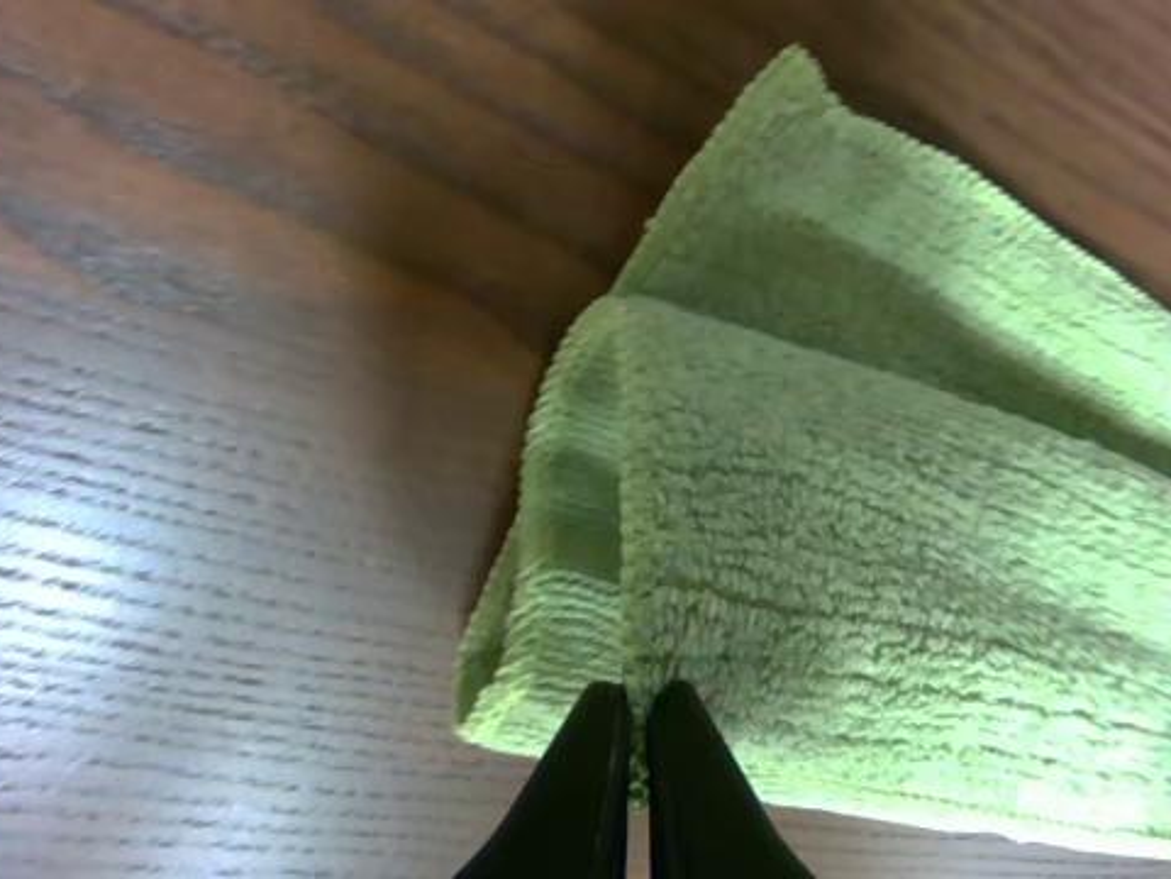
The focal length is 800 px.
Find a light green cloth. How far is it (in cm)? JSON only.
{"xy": [933, 504], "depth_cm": 12.9}
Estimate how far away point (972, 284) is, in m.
0.154
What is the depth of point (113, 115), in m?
0.111
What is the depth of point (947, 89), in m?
0.152
